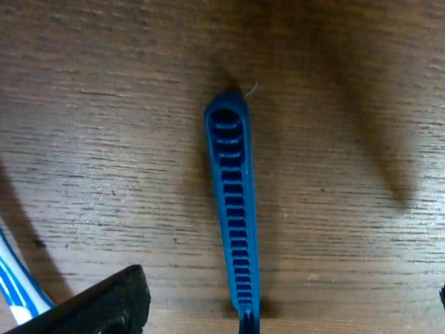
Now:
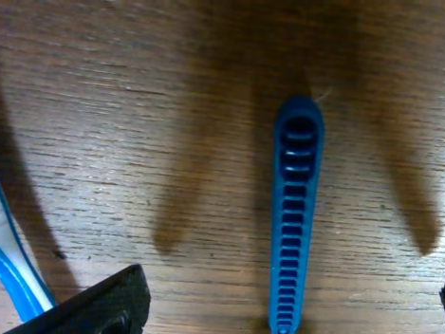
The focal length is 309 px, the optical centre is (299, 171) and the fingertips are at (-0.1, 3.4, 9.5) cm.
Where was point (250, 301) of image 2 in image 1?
[217, 283]
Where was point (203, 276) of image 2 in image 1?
[171, 261]
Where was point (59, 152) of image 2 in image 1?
[30, 149]
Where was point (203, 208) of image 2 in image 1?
[162, 196]
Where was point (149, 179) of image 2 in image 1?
[111, 171]
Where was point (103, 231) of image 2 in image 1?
[76, 221]
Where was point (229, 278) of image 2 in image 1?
[194, 262]
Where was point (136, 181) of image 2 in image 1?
[100, 173]
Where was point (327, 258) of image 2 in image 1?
[280, 241]
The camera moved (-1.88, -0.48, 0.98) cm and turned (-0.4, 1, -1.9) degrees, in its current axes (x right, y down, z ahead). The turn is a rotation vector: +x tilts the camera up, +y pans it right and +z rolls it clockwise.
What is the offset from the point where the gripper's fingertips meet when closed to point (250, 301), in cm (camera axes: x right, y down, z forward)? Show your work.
Match in image 1: (217, 283)
Lens distortion: small
With the camera's turn undone = (217, 283) rotated by (0.4, -1, 1.9) degrees = (208, 278)
Disparity in x = 208 - 250 = -42 px
Pixels from centre = 208 - 299 = -91 px
Depth = (focal length * move right - pixels from centre * move ahead) / disparity = (309 * (-1.88) - (-91) * 0.98) / (-42) = (-580.92 - (-89.18)) / (-42) = -491.74 / (-42) = 11.7 cm
Right of the camera = (x - centre x) * depth / focal length = (250 - 299) * 11.7 / 309 = -1.9 cm
Down from the camera = (y - centre y) * depth / focal length = (301 - 171) * 11.7 / 309 = 4.9 cm
Offset = (right, down, depth) - fingertips = (-1.9, 4.9, 11.7) - (-0.1, 3.4, 9.5) = (-1.8, 1.5, 2.2) cm
Is that point where the fingertips would close? no
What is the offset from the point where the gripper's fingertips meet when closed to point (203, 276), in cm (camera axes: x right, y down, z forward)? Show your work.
Match in image 1: (171, 261)
Lens distortion: small
With the camera's turn undone = (171, 261) rotated by (0.4, -1, 1.9) degrees = (162, 255)
Disparity in x = 162 - 203 = -41 px
Pixels from centre = 162 - 299 = -137 px
Depth = (focal length * move right - pixels from centre * move ahead) / disparity = (309 * (-1.88) - (-137) * 0.98) / (-41) = (-580.92 - (-134.26)) / (-41) = -446.66 / (-41) = 10.9 cm
Right of the camera = (x - centre x) * depth / focal length = (203 - 299) * 10.9 / 309 = -3.4 cm
Down from the camera = (y - centre y) * depth / focal length = (276 - 171) * 10.9 / 309 = 3.7 cm
Offset = (right, down, depth) - fingertips = (-3.4, 3.7, 10.9) - (-0.1, 3.4, 9.5) = (-3.3, 0.3, 1.4) cm
Is that point where the fingertips would close? maybe
